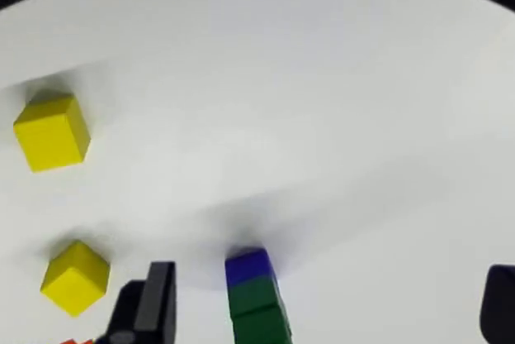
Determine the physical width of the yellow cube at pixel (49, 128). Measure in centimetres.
6

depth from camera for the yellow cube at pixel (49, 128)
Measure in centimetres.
50

